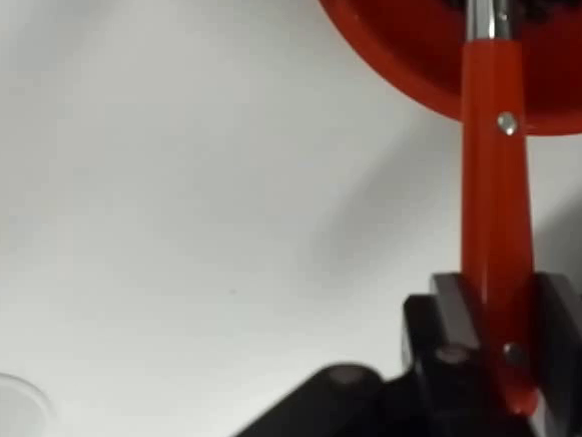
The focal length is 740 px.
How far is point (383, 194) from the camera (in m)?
0.298
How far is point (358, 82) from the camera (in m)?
0.274
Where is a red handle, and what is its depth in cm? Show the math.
Location: (497, 253)
Opposite edges: (462, 228), (531, 226)
Span in the image = sqrt((531 - 462)^2 + (228 - 226)^2) = 69 px
Physical span ≈ 1.5 cm
Distance from the camera = focal length * physical span / span in the image = 740 * 1.5 / 69 = 16.1 cm
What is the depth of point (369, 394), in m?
0.116
